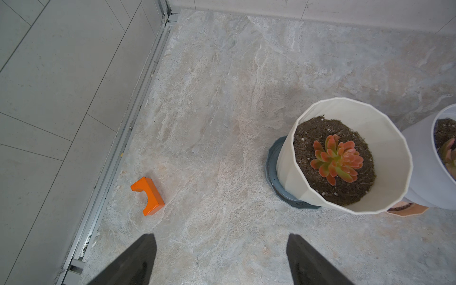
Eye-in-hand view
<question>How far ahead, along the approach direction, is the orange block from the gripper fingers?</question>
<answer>15.9 centimeters.</answer>
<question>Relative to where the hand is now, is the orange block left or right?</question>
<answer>Left.</answer>
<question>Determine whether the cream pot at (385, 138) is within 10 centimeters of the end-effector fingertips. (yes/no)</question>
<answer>No.</answer>
